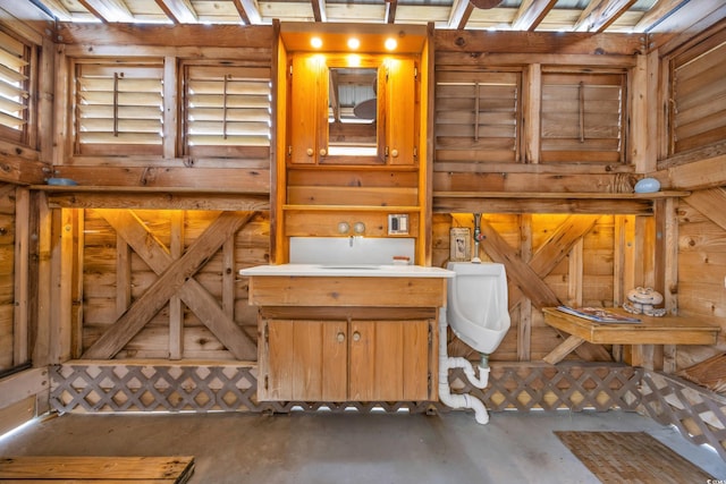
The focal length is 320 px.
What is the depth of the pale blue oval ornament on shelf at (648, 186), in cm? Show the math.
Edge pixels: (633, 186), (661, 185)
True span ≈ 19.1 cm
Apparent span = √((661 - 633)² + (186 - 185)²) = 28 px
Depth = focal length · true span / apparent span = 320 · 19.1 / 28 = 218.3 cm
